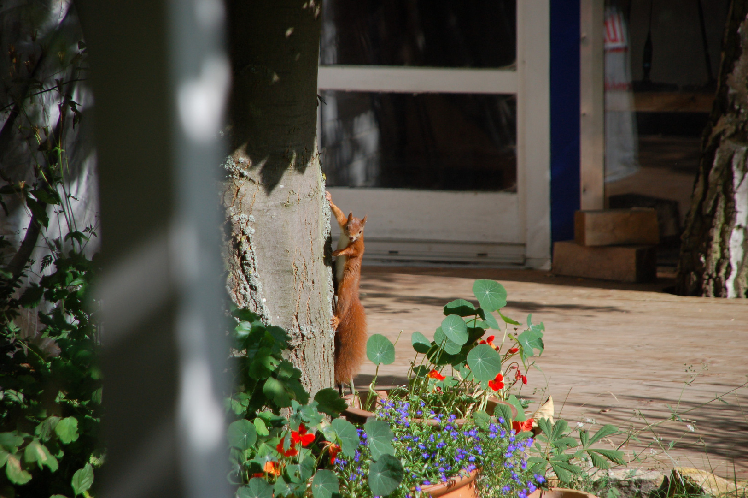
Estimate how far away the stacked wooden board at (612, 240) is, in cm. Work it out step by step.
Edges: (553, 244), (657, 244)
Actual size: about 33.0 cm
Size in the image = 657 - 553 = 104 px
Focal length: about 4510 px
Depth = focal length * actual size / size in the image = 4510 * 33.0 / 104 = 1431.1 cm
